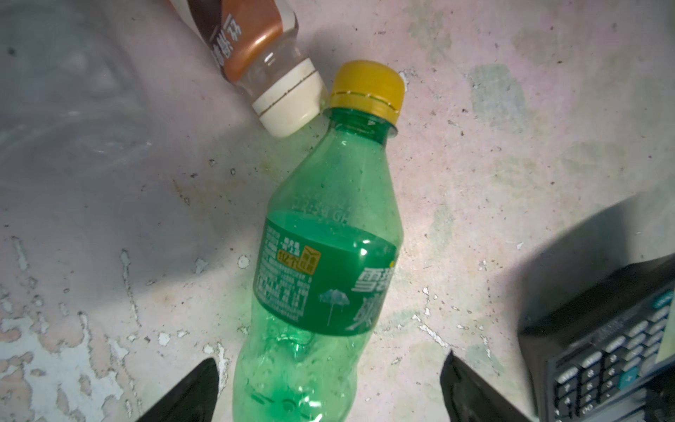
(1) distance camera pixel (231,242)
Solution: Judging by eye, pixel (231,242) is 13.5 cm from the camera.
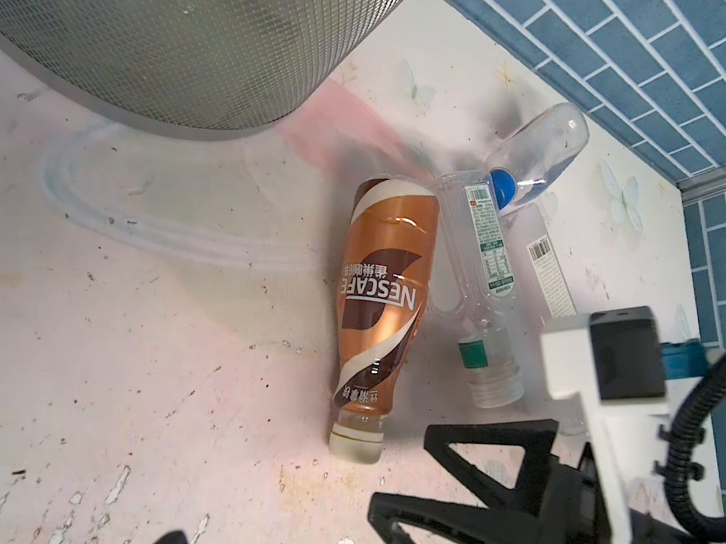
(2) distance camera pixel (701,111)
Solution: Judging by eye, pixel (701,111) is 60.3 cm from the camera.
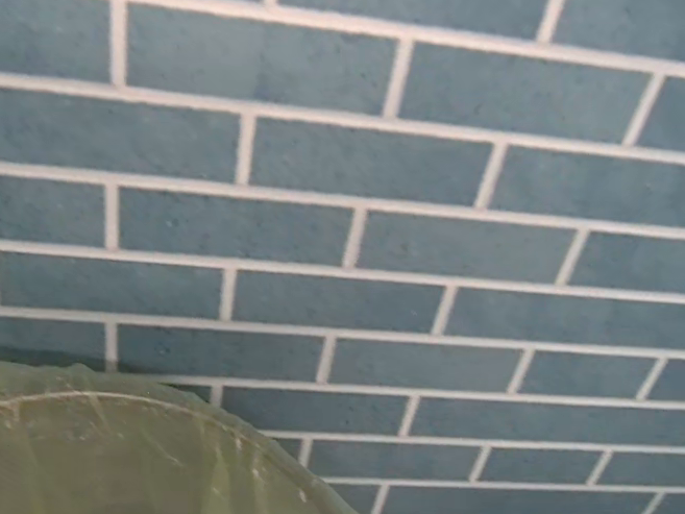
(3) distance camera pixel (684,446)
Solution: Judging by eye, pixel (684,446) is 51.8 cm from the camera.
